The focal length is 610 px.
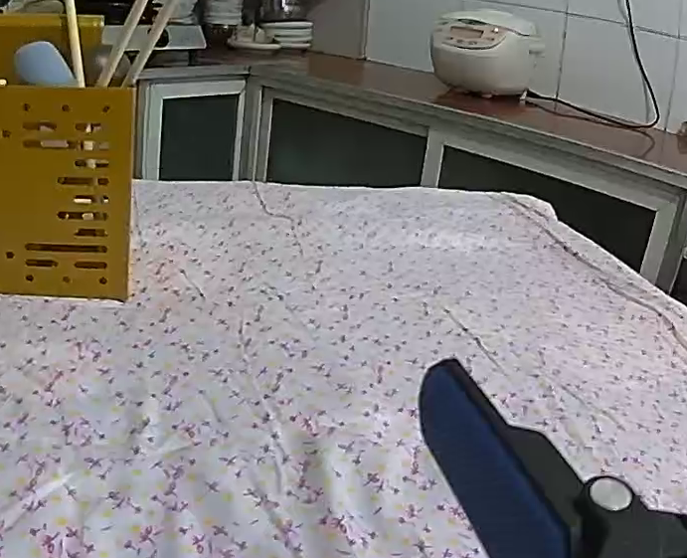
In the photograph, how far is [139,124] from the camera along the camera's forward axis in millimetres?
1236

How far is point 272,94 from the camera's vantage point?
4.645 ft

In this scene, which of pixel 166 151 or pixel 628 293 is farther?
pixel 166 151

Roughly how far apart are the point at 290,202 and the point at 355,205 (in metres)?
0.06

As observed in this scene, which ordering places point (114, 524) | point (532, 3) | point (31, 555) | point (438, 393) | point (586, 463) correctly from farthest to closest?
1. point (532, 3)
2. point (586, 463)
3. point (114, 524)
4. point (31, 555)
5. point (438, 393)

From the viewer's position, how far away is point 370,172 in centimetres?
134.7

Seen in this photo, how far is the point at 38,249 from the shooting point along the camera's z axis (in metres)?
0.32

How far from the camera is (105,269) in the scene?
1.125 ft

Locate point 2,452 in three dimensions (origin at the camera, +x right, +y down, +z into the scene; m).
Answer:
(-0.134, 0.077, 0.217)

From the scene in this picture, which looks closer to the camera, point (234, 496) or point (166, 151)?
point (234, 496)

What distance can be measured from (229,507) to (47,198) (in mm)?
203

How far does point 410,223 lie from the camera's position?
533mm

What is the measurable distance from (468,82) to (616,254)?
547 mm

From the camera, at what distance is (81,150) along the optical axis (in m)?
0.31

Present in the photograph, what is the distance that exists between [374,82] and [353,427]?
1.21 metres

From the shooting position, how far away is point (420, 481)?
25.9 cm

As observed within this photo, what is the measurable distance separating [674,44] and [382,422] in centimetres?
147.2

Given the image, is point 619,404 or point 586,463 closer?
point 586,463

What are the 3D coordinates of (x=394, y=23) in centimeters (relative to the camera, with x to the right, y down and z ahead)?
(18.7, -77.0, 178.1)

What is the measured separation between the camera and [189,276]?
393 millimetres

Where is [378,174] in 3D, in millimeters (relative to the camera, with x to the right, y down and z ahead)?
(79, -224, 1331)

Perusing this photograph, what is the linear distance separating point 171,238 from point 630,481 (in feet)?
1.13

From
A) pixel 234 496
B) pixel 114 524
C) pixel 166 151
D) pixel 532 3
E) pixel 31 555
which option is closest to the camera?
pixel 31 555
